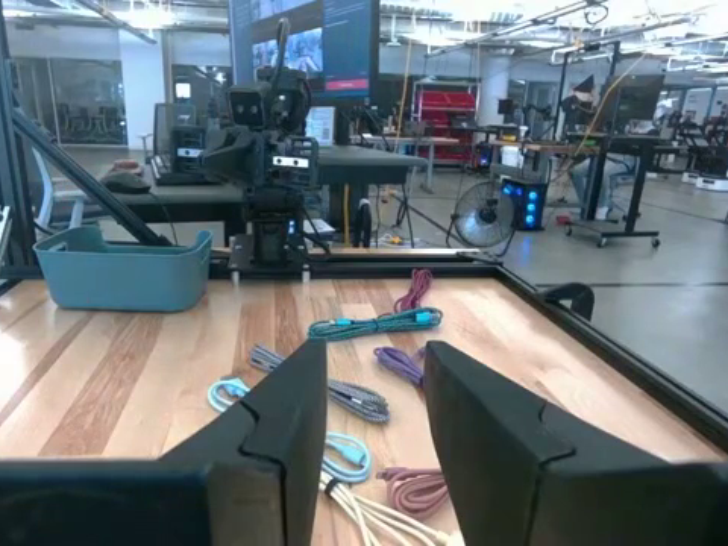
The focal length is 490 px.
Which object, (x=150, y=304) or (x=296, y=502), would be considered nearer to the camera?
(x=296, y=502)

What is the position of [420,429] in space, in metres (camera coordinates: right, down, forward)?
(0.047, 0.131, 0.419)

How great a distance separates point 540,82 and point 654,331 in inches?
113.84

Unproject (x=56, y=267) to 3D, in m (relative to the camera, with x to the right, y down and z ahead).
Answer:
(-0.364, -0.006, 0.566)

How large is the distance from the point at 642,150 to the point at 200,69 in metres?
3.60

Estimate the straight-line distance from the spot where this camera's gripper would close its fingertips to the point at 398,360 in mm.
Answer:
411

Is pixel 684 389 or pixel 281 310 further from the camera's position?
pixel 281 310

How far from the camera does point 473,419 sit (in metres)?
0.08

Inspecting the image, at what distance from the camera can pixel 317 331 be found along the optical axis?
566 mm

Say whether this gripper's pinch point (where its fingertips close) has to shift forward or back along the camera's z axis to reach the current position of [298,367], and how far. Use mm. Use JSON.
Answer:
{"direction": "back", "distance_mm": 19}

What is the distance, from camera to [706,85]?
16.016 ft

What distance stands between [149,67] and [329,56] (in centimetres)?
383.4

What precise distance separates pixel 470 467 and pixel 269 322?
0.54 meters

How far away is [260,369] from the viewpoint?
49.2cm

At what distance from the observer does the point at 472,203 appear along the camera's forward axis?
143.93 inches

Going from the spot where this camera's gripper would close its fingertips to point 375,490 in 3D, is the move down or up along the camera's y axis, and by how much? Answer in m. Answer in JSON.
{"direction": "down", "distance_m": 0.133}

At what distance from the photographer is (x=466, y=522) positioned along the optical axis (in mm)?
85

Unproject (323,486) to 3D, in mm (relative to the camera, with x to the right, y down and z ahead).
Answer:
(-28, 145, 338)

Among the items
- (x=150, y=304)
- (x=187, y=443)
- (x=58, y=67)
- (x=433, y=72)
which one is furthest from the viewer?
(x=433, y=72)

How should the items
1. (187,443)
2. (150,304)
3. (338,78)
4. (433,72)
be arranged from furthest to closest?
(433,72) → (338,78) → (150,304) → (187,443)

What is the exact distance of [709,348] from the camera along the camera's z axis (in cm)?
255.6

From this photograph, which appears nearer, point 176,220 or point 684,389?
point 684,389

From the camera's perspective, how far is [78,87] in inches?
158.00

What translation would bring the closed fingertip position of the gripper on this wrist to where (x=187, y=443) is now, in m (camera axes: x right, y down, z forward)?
(-0.026, 0.003, -0.047)

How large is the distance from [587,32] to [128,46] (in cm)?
410.0

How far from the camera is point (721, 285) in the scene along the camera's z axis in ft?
11.40

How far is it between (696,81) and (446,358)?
5.98m
